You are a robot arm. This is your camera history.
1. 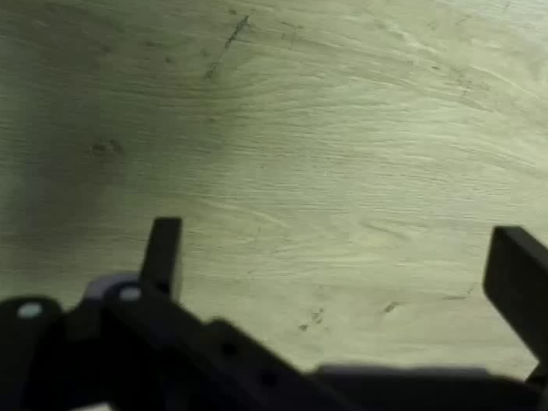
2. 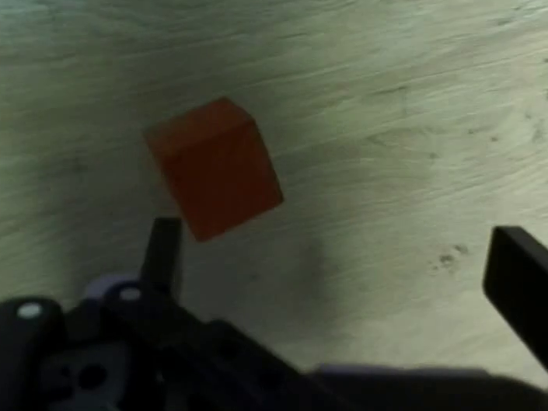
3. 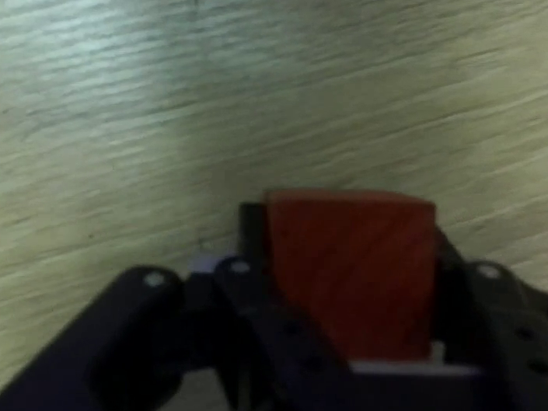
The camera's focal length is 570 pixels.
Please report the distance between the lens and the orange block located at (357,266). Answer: roughly 0.14 m
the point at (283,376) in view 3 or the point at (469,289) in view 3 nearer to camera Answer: the point at (283,376) in view 3
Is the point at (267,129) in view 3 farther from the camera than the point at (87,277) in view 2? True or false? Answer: false
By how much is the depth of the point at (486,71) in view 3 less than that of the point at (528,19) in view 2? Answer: 0.10 m
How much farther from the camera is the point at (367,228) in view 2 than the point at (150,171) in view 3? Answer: 0.13 m
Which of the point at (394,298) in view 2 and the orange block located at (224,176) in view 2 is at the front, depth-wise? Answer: the orange block located at (224,176) in view 2
